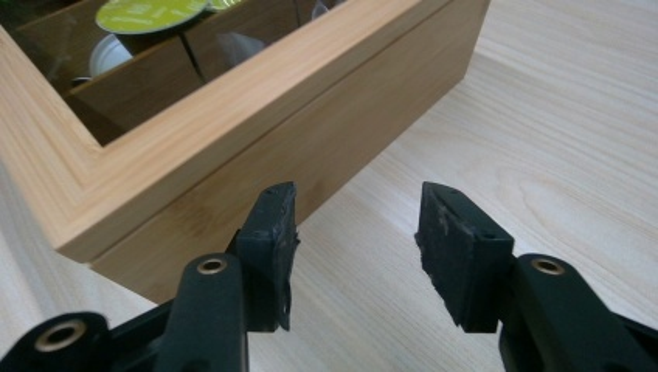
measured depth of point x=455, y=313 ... 78 millimetres
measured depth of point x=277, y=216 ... 76 millimetres
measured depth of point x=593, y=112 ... 216 millimetres
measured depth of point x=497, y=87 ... 233 millimetres
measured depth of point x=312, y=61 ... 122 millimetres
